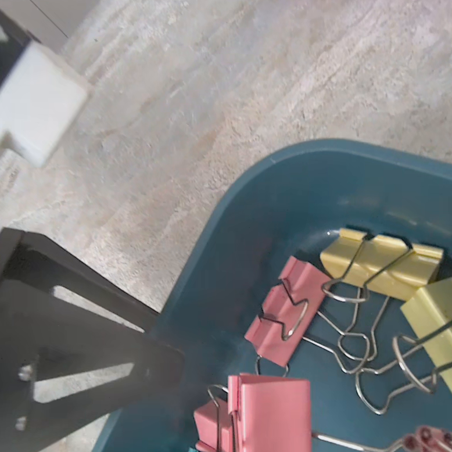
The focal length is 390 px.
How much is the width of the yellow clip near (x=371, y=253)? Looks like 26 mm.
